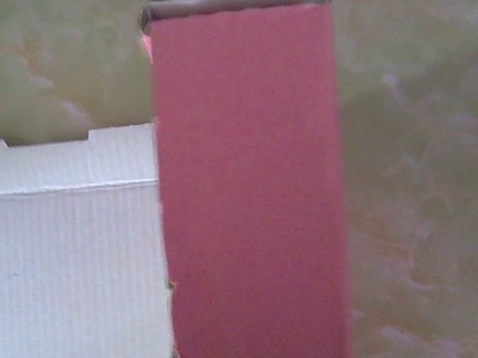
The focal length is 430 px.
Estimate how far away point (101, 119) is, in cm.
20.0
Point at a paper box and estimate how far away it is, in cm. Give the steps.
Pixel: (246, 98)
Edge pixels: (167, 257), (345, 245)
Span in the image = sqrt((345 - 167)**2 + (257 - 245)**2) = 178 px
Real span ~ 2.5 cm
Distance from the camera = focal length * real span / span in the image = 430 * 2.5 / 178 = 6.0 cm
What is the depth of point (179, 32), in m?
0.062
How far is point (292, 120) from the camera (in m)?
0.061
